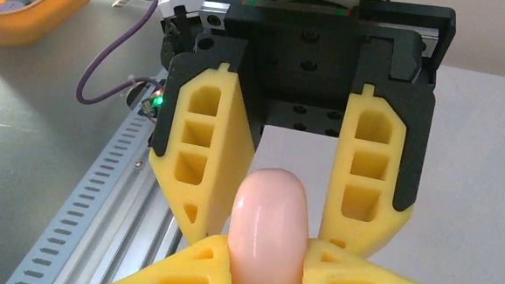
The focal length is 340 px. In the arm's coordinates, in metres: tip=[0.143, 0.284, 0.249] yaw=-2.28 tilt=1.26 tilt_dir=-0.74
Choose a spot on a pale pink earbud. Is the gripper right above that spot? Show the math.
Pale pink earbud: at (267, 237)
Spot straight below the gripper: (269, 257)
Error right in the image: about -0.002 m
Error up in the image: about -0.005 m (measured parallel to the ground, though from here the point appears above the landing spot)
Image right, in the arm's axes = (cos(yaw), sin(yaw)) = (cos(-2.28), sin(-2.28)) = (-0.651, -0.759)
Image up, in the arm's axes = (-sin(yaw), cos(yaw)) = (0.759, -0.651)
Move = error right * image right + error up * image up = -0.002 * (-0.651, -0.759) + (-0.005) * (0.759, -0.651) = (-0.002, 0.005) m
Target = tip + move = (0.143, 0.284) + (-0.002, 0.005) = (0.141, 0.289) m
Length of the move = sqrt((-0.002)^2 + 0.005^2) = 0.005 m
Lined up (within 0.02 m)? 0.005 < 0.02, so yes
